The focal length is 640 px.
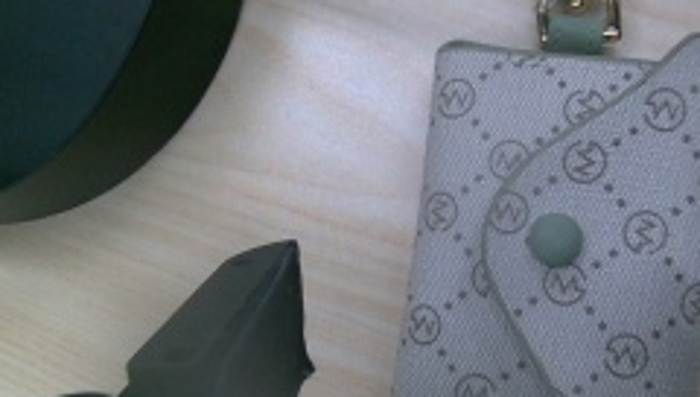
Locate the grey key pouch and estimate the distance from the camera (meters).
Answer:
[564,316], 0.117 meters

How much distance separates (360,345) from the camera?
157mm

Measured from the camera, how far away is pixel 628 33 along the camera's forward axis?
0.143m

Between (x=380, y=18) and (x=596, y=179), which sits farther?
(x=380, y=18)

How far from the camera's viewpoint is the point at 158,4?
14.5 centimetres

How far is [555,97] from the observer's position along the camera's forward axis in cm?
12.7

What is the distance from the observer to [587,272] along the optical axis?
0.384 ft

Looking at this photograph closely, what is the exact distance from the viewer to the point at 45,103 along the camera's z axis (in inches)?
7.30

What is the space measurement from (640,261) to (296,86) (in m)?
0.095

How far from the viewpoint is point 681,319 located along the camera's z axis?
0.372 feet

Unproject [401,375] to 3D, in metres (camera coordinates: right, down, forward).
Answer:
(0.011, 0.038, 0.136)

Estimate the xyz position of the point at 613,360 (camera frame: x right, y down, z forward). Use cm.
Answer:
(5.0, 3.1, 11.4)

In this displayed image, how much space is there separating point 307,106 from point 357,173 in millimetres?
21

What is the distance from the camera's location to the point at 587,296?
0.117 m

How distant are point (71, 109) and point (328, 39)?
2.82 inches

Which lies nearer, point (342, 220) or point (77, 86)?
point (342, 220)

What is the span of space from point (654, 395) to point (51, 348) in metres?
0.154

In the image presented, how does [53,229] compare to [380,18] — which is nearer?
[380,18]
